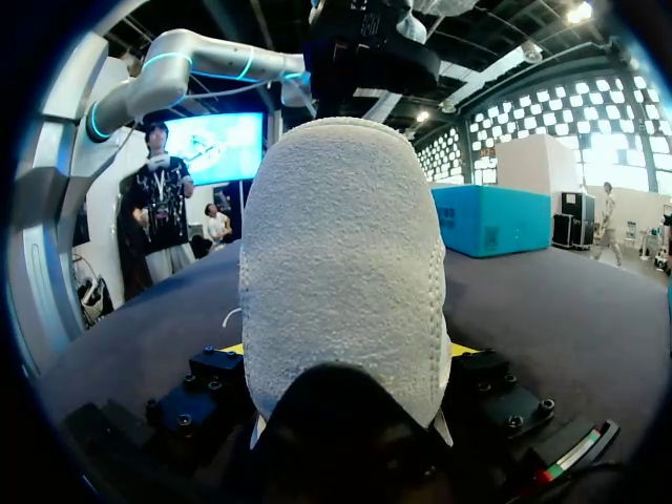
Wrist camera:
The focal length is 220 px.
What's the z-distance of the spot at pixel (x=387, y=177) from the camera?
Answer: It's about 57mm away.
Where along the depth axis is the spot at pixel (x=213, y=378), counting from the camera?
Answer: About 64mm.
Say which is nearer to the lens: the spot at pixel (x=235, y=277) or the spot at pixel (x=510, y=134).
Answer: The spot at pixel (x=235, y=277) is closer to the camera.
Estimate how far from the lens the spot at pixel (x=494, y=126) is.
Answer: It's 4322mm away.
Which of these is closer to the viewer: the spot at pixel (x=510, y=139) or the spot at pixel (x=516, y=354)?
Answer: The spot at pixel (x=516, y=354) is closer to the camera.
